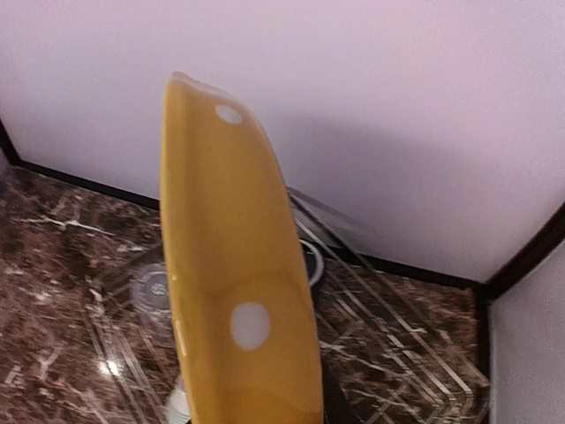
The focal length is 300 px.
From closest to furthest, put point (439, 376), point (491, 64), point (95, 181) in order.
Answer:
1. point (491, 64)
2. point (439, 376)
3. point (95, 181)

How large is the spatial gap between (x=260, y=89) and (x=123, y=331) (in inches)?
14.95

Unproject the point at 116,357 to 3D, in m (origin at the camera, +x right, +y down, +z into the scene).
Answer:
(-0.219, 0.202, 0.351)

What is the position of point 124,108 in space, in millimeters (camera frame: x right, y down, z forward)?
(-235, -164, 418)

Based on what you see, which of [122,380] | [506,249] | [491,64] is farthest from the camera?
[506,249]

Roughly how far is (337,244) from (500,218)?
10.77 inches

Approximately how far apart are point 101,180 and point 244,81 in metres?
0.420

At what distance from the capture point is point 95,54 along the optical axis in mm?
352

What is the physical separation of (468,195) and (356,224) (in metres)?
0.180

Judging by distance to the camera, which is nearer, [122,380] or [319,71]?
[319,71]

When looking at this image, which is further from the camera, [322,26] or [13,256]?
[13,256]

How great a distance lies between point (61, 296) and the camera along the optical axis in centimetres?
39.7

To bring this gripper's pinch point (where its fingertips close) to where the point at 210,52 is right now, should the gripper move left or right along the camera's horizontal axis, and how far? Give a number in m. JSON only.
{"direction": "left", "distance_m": 0.076}

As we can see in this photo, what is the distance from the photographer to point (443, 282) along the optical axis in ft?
1.589

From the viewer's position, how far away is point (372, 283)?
18.05 inches

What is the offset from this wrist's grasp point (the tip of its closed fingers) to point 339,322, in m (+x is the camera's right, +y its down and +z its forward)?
(0.095, 0.108, 0.320)

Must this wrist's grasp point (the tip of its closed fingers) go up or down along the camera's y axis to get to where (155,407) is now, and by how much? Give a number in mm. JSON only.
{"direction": "down", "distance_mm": 199}

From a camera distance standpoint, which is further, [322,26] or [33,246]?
[33,246]

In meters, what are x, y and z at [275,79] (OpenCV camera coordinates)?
(0.002, -0.155, 0.329)

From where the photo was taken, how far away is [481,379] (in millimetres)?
347

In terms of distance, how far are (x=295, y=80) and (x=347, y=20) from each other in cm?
9.3

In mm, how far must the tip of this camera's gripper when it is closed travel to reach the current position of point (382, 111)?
308

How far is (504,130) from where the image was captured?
0.278 metres

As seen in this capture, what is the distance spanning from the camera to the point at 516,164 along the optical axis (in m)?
0.300

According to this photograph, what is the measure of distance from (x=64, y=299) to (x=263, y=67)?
0.455 metres

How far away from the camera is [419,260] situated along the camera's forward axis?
0.487 metres

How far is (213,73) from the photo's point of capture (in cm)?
34.3
